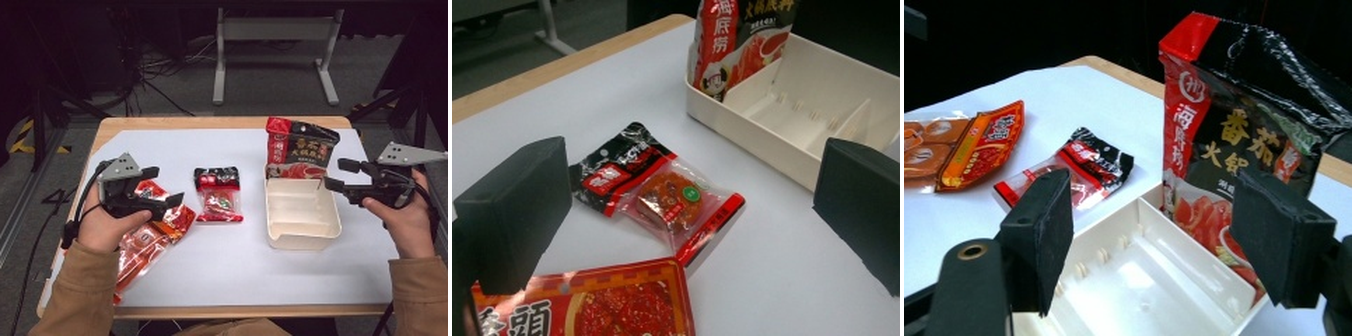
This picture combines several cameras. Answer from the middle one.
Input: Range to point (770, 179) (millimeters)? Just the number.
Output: 341
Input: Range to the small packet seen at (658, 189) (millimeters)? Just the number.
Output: 293
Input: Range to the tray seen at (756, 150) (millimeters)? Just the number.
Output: 348
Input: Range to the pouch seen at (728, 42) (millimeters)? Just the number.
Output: 335
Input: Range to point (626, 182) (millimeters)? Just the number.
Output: 299
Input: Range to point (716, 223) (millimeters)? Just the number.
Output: 284
